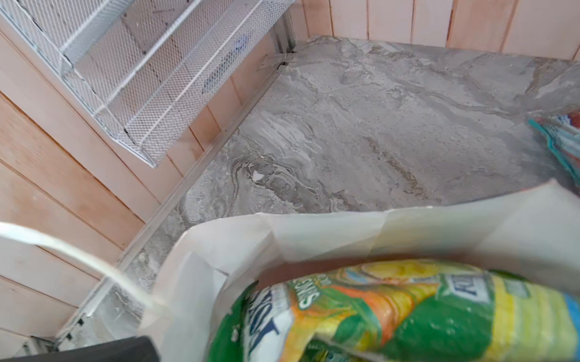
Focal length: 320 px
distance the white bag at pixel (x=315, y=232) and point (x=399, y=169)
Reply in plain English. It's about 32.3 centimetres.
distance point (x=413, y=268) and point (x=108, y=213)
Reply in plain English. It's about 51.5 centimetres.
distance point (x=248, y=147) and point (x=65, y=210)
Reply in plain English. It's about 32.4 centimetres.
